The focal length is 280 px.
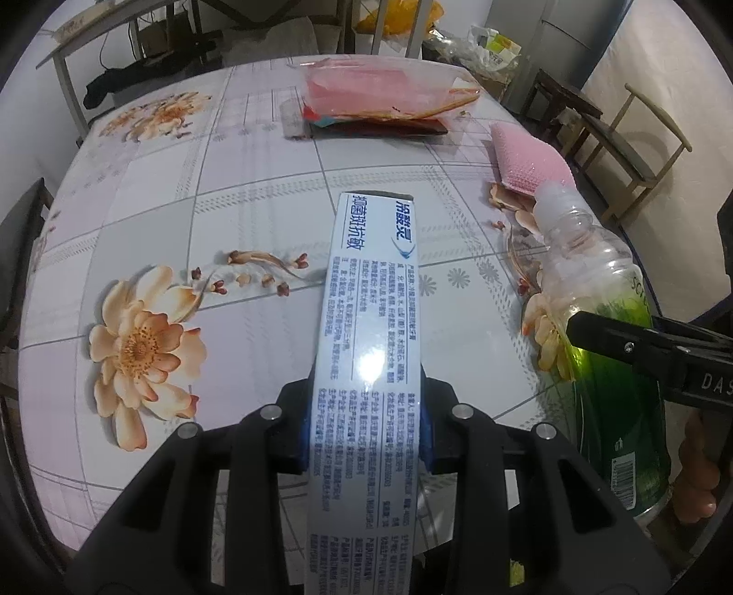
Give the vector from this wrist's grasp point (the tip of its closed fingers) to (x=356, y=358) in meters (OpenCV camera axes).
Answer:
(-0.004, -0.013, -0.038)

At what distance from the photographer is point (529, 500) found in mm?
50

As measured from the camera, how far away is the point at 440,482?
0.111 m

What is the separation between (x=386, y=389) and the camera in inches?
3.51

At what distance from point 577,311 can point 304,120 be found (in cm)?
27.3

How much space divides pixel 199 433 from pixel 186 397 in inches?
2.65

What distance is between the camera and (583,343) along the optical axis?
111 mm

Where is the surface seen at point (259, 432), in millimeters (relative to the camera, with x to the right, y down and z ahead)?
(-30, 39, 67)

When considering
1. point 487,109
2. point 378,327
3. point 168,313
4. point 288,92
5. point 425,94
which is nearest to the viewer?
point 378,327

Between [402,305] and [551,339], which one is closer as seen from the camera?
[402,305]

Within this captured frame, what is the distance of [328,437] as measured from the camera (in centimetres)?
8.0

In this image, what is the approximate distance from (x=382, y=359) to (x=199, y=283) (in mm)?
118

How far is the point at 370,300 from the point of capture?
0.334 ft

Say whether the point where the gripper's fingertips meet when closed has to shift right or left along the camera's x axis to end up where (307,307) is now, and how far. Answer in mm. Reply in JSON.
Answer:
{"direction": "left", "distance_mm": 32}

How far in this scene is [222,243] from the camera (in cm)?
15.8

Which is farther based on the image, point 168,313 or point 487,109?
point 487,109

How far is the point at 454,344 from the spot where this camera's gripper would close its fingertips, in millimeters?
50

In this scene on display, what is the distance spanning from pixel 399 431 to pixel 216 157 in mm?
243

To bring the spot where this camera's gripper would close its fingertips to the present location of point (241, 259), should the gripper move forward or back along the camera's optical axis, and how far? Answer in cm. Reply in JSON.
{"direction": "forward", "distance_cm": 2.4}

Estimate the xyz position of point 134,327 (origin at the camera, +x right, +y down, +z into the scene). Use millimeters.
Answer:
(-140, 21, 124)

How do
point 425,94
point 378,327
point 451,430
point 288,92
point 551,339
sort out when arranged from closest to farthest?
point 451,430
point 378,327
point 551,339
point 425,94
point 288,92

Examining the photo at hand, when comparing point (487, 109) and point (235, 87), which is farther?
point (487, 109)

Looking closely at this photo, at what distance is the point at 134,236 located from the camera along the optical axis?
152 mm

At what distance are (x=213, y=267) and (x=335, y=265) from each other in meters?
0.090

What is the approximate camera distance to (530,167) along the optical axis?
198mm

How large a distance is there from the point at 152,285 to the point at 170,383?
0.211 feet

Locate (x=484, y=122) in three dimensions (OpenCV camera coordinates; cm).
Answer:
(14.4, -21.0, 28.2)
